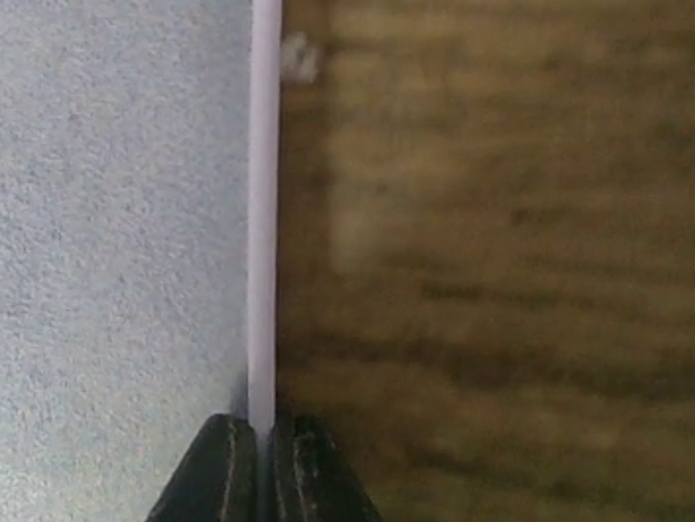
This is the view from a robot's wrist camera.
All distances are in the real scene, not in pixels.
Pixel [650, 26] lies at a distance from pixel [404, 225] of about 3 cm.
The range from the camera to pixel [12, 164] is 10 cm.
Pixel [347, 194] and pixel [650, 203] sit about 3 cm from each other.
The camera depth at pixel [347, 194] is 9 cm.
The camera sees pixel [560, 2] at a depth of 8 cm.
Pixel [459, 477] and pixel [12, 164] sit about 7 cm from each other.
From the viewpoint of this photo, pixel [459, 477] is 10 cm away.
